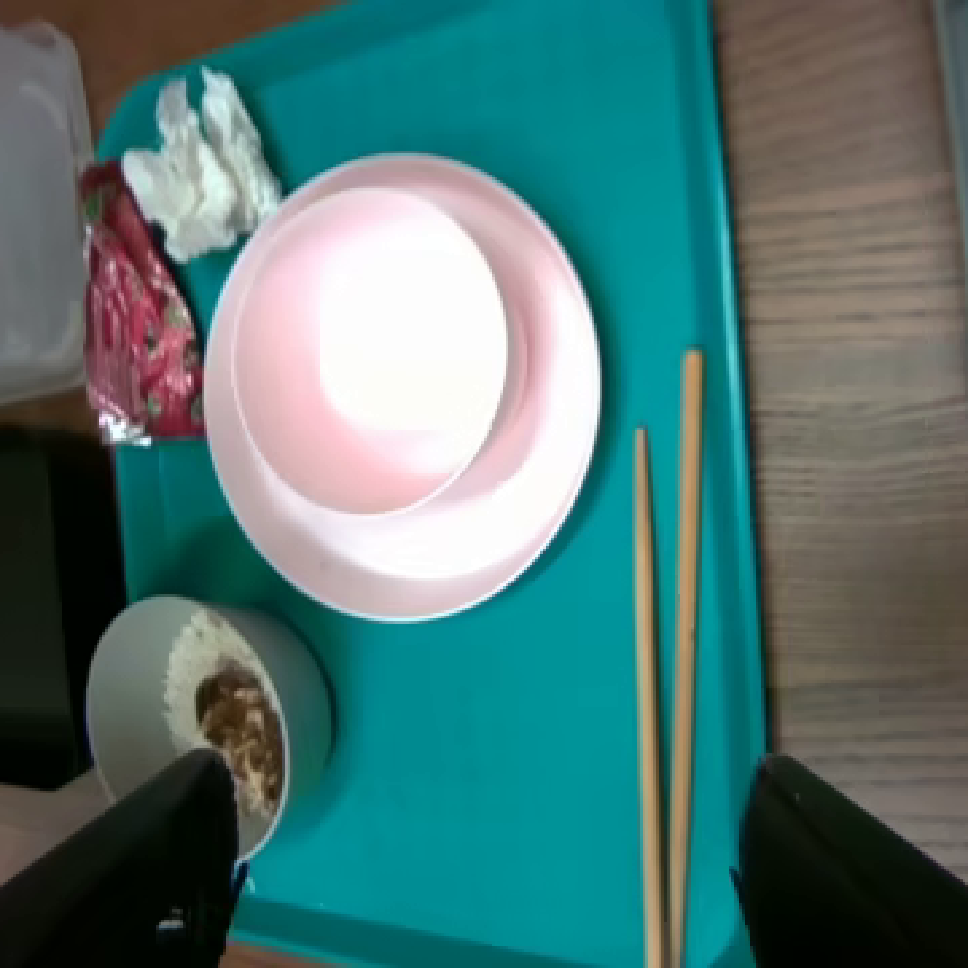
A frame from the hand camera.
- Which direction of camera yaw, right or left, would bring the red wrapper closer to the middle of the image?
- Left.
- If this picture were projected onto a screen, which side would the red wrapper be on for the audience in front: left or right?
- Left.
